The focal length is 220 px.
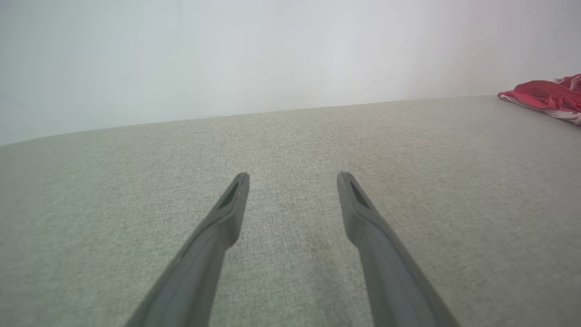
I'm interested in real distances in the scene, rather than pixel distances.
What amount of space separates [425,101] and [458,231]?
29.3 centimetres

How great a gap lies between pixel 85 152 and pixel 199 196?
0.170 metres

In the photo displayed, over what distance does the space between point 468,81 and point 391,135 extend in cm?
56.1

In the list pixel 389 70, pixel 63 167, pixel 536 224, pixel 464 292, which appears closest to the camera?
pixel 464 292

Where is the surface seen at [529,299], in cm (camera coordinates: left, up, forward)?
(-13.2, -7.0, 11.3)

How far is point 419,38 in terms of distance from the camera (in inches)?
19.53

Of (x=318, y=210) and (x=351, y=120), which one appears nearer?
(x=318, y=210)

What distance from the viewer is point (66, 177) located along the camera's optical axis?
19.1cm

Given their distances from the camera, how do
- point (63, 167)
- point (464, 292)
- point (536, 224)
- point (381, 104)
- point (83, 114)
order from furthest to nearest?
1. point (83, 114)
2. point (381, 104)
3. point (63, 167)
4. point (536, 224)
5. point (464, 292)

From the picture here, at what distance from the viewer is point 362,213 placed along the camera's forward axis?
3.25 inches

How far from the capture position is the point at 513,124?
29.0cm

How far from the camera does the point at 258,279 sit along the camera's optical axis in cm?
12.0

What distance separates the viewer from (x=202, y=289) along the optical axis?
6.3cm

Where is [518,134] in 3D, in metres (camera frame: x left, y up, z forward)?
(-0.285, 0.049, 0.264)

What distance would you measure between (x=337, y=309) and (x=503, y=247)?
4.68 inches

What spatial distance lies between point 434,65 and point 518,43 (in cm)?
28.1

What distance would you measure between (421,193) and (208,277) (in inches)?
6.49

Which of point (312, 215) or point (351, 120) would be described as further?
point (351, 120)

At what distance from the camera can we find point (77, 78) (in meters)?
0.378

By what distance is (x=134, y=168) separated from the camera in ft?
0.646

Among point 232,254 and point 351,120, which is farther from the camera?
point 351,120

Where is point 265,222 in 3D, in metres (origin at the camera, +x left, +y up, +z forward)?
(0.018, -0.033, 0.149)

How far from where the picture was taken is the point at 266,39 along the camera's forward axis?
0.424m
